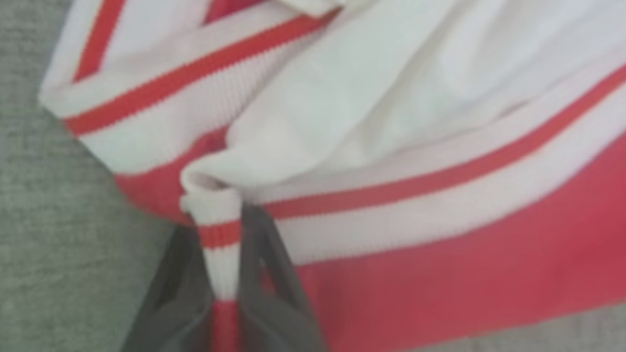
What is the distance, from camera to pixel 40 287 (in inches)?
3.40

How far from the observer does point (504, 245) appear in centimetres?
12.0

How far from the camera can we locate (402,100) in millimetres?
93

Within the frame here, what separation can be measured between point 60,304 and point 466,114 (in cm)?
7.9

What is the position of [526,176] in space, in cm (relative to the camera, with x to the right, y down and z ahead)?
(4.2, 0.0, 11.4)

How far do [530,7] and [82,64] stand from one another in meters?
0.078

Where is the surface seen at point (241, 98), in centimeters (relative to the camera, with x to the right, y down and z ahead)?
(-1.2, -1.3, 9.2)

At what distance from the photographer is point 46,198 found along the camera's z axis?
0.284 feet

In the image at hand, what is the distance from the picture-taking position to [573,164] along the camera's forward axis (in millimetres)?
119

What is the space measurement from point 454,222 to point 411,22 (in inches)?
1.67

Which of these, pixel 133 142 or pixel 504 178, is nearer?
pixel 133 142

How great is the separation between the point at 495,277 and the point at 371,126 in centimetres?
4.9

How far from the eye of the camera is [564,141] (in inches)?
4.59

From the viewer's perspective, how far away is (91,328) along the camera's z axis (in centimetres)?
8.9

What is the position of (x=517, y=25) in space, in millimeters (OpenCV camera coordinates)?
(35, -26, 98)

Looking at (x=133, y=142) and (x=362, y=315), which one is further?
(x=362, y=315)

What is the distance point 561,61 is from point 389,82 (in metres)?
0.042

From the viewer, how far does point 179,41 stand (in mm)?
90

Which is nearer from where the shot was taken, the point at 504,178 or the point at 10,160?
the point at 10,160

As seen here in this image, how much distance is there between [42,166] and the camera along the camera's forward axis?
0.086 meters

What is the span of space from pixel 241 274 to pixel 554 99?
74mm
